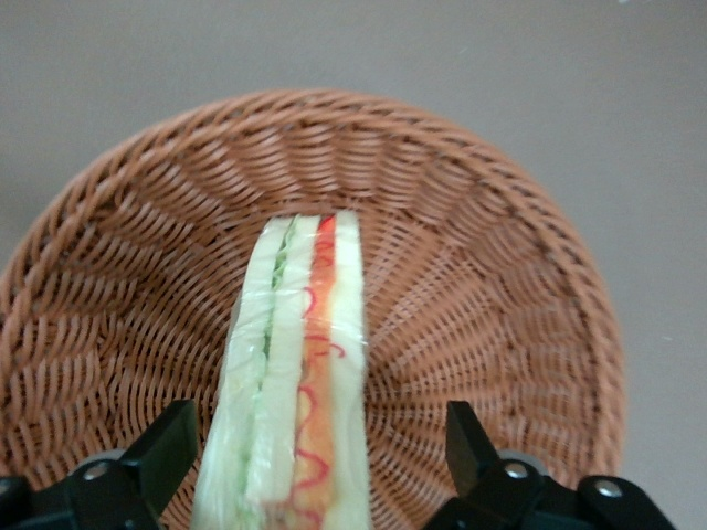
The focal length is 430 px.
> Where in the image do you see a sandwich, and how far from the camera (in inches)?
(x=296, y=388), 6 inches
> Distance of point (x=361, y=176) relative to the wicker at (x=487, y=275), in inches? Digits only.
3
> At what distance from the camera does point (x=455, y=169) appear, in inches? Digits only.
8
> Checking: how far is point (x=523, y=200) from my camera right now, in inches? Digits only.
8
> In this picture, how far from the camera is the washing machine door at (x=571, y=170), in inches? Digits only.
No washing machine door visible.
